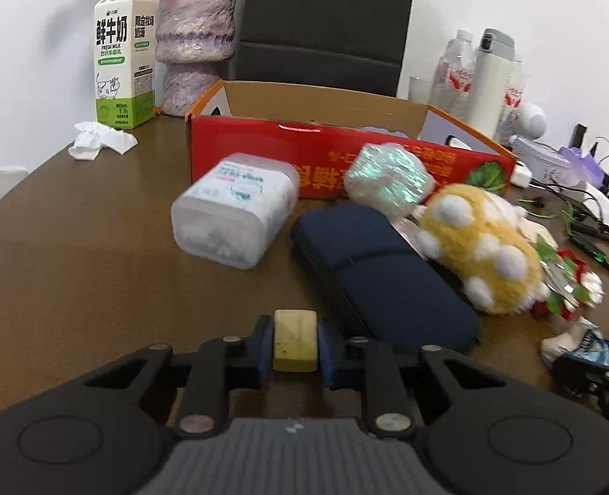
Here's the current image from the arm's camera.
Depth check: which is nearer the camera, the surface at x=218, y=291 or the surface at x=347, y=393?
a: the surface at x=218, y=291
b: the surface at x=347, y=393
b
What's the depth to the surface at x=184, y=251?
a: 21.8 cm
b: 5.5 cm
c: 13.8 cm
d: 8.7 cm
a
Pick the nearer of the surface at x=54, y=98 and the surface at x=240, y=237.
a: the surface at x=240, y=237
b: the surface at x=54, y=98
a
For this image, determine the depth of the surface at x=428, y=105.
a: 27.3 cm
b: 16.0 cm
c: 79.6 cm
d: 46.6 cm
d
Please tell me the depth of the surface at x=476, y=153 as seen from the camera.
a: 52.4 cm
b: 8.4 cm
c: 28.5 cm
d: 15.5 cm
c
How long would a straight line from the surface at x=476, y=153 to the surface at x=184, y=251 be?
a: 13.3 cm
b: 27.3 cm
b
